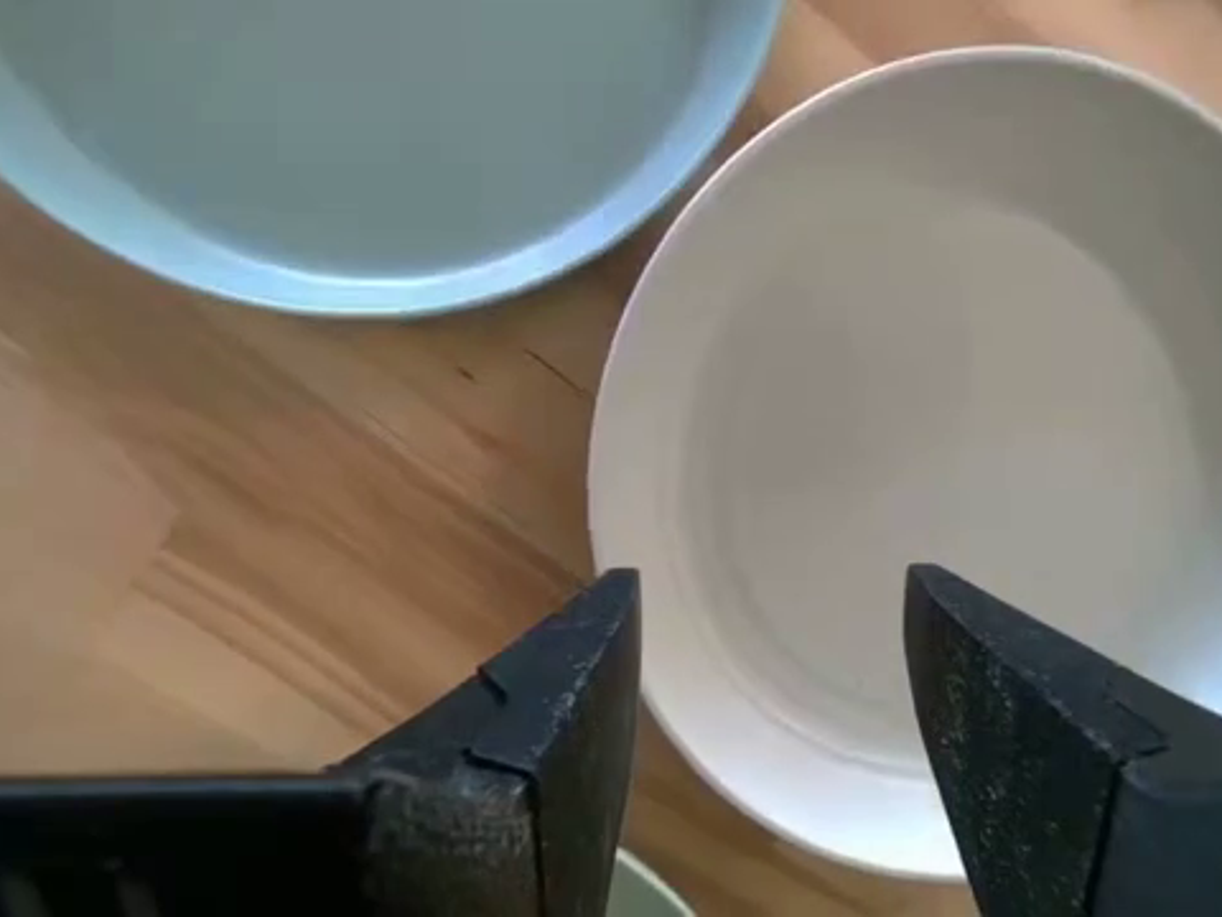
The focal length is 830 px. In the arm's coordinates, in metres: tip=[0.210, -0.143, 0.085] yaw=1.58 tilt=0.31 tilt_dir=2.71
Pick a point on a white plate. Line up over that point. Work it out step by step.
White plate: at (989, 406)
Going straight down, the gripper lands at: (689, 501)
Gap right in the picture ≈ 0.081 m
Gap up in the picture ≈ 0.023 m
Picture right, in the arm's axes = (cos(yaw), sin(yaw)) = (cos(1.58), sin(1.58)) = (-0.009, 1.000)
Picture up, in the arm's axes = (-sin(yaw), cos(yaw)) = (-1.000, -0.009)
Move = gap right · picture right + gap up · picture up = 0.081 · (-0.009, 1.000) + 0.023 · (-1.000, -0.009) = (-0.024, 0.081) m
Target = tip + move = (0.210, -0.143) + (-0.024, 0.081) = (0.186, -0.062) m
Distance to move = √((-0.024)² + 0.081²) = 0.084 m
Lined up before moving (within 0.02 m)? 0.084 ≥ 0.02, so no
